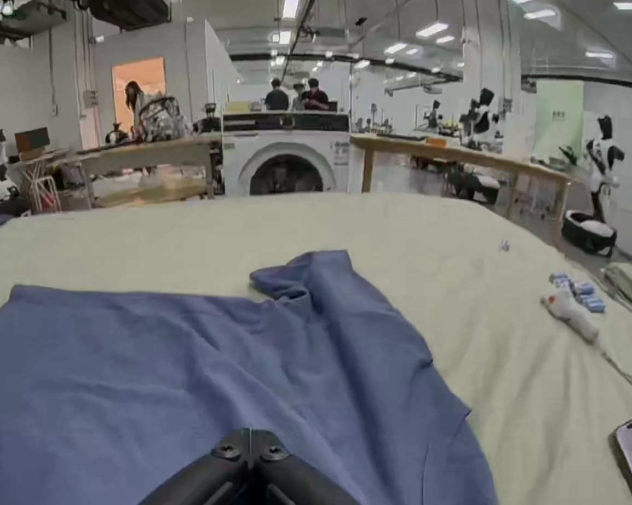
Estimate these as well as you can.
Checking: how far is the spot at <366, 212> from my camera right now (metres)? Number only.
0.804
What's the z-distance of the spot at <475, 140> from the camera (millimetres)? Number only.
3817
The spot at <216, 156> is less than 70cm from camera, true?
no
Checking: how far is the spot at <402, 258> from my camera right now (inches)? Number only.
21.6
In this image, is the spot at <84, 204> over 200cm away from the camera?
yes
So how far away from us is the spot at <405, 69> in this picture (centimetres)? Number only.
701.4
